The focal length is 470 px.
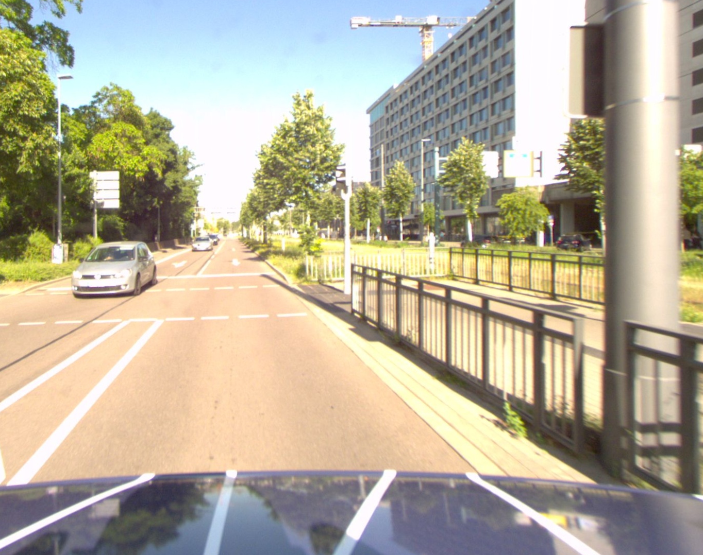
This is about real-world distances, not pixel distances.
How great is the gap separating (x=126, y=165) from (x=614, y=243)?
96.4 feet

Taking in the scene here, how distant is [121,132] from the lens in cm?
2841

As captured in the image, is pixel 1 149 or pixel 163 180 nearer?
pixel 1 149

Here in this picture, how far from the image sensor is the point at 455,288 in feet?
46.5

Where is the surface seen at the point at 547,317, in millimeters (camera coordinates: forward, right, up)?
(9788, 3305, -681)

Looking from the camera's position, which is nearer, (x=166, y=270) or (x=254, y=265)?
(x=166, y=270)

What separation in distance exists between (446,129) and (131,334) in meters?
81.2

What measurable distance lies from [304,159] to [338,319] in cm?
1141

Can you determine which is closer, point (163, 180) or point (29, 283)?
point (29, 283)

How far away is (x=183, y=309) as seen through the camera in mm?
10180

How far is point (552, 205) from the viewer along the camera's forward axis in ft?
212

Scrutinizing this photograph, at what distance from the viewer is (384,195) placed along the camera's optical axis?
42.7 meters

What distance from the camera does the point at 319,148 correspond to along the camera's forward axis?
18.7 meters

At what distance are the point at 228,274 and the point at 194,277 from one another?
1.43m

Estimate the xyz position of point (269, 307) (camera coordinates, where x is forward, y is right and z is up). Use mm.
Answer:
(10867, -1989, -697)

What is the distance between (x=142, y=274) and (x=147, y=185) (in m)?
28.3

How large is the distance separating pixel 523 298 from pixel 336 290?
4.50 m

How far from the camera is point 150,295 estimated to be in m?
12.6

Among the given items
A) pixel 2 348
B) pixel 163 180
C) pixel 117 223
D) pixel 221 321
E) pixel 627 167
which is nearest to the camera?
pixel 627 167

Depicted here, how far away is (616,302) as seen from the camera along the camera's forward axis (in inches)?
127

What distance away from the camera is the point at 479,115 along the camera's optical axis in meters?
72.0

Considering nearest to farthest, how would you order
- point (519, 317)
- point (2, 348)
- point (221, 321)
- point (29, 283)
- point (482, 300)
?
point (2, 348) < point (221, 321) < point (519, 317) < point (482, 300) < point (29, 283)

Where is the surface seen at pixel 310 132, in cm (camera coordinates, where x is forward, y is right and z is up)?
(1864, -180, 583)
